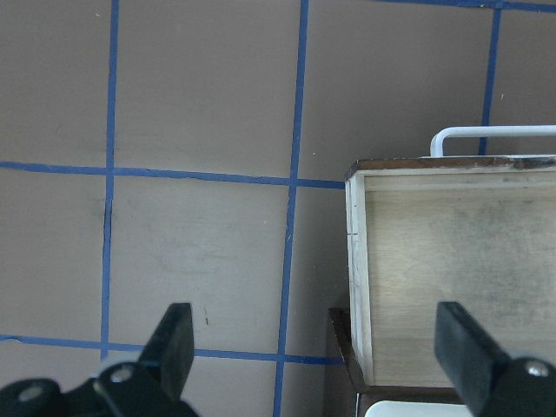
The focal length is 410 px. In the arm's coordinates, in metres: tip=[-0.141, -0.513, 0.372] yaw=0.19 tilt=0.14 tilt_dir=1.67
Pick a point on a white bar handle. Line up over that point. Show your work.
White bar handle: at (473, 130)
Where the gripper would land: (297, 217)
Error right in the image ≈ 0.169 m
Error up in the image ≈ 0.093 m
Image right, in the arm's axes = (cos(yaw), sin(yaw)) = (cos(0.19), sin(0.19)) = (0.982, 0.189)
Image up, in the arm's axes = (-sin(yaw), cos(yaw)) = (-0.189, 0.982)
Move = error right * image right + error up * image up = 0.169 * (0.982, 0.189) + 0.093 * (-0.189, 0.982) = (0.148, 0.123) m
Goal = tip + move = (-0.141, -0.513) + (0.148, 0.123) = (0.007, -0.390) m
Length of the move = sqrt(0.148^2 + 0.123^2) = 0.192 m
Already lined up (within 0.02 m)? 0.192 >= 0.02, so no
